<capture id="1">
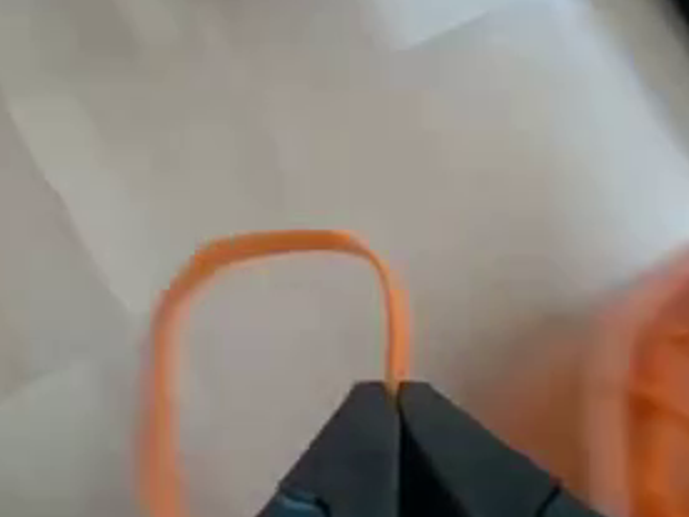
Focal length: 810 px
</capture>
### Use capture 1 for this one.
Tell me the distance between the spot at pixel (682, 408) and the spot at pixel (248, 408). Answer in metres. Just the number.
0.107

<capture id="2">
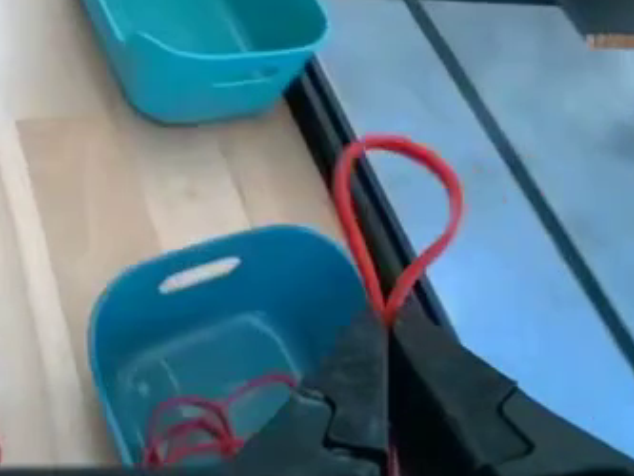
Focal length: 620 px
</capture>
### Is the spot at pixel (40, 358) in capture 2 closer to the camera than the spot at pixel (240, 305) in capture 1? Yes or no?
No.

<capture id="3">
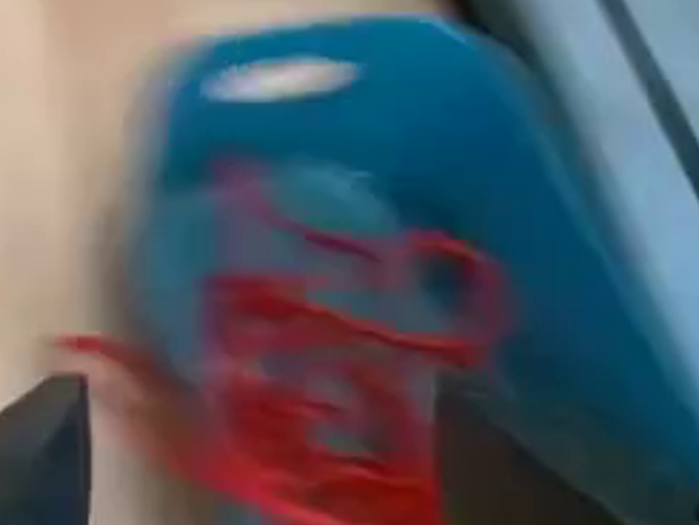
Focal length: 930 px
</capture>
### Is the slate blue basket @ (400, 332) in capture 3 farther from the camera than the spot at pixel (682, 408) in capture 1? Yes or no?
Yes.

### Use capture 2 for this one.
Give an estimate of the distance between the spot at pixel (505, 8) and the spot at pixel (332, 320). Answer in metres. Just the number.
2.272

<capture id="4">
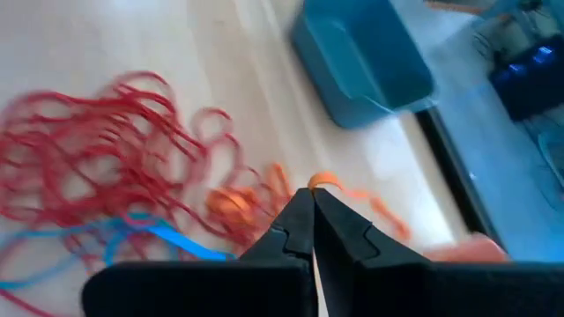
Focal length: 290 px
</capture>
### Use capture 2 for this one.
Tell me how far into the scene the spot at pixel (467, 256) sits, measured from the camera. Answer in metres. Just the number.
1.549

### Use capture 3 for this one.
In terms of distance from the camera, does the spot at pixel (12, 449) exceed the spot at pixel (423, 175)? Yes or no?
No.

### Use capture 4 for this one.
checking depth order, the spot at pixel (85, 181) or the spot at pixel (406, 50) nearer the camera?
spot at pixel (85, 181)

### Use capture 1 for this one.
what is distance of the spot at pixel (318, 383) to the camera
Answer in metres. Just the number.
0.171

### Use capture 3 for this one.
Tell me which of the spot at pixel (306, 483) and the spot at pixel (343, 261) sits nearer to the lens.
spot at pixel (306, 483)

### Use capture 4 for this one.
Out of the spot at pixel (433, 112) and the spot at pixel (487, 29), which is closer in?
spot at pixel (433, 112)

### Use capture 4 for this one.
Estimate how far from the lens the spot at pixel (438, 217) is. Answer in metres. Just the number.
0.306

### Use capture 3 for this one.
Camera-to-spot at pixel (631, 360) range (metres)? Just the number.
0.259

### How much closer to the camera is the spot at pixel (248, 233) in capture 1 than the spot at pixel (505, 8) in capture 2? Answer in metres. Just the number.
2.077

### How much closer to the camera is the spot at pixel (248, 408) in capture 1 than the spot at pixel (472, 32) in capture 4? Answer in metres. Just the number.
2.356

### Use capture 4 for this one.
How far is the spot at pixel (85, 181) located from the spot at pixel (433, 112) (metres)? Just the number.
0.353

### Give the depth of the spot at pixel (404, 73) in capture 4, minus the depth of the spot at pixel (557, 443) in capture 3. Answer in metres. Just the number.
0.225

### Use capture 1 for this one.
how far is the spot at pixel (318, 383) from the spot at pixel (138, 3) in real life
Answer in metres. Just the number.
0.093

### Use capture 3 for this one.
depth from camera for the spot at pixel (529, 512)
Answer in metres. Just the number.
0.087

